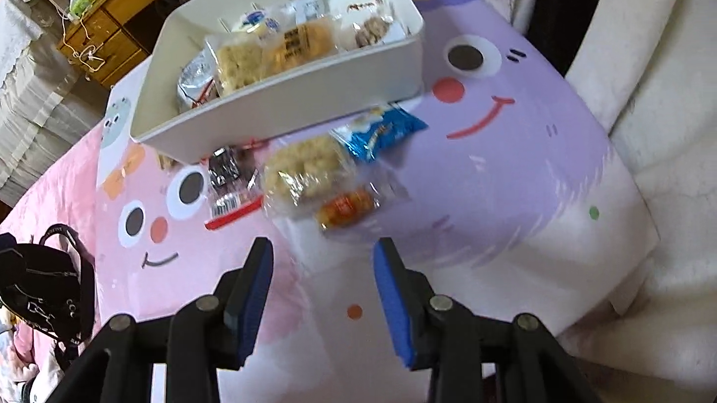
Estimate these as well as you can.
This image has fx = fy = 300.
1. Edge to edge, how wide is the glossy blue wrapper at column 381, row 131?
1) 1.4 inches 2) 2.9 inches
1
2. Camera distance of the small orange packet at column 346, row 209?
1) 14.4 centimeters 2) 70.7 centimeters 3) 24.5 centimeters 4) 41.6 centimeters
3
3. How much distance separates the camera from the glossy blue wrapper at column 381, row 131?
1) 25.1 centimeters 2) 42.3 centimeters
1
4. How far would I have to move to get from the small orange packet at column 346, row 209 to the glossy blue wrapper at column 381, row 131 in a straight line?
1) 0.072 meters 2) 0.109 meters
1
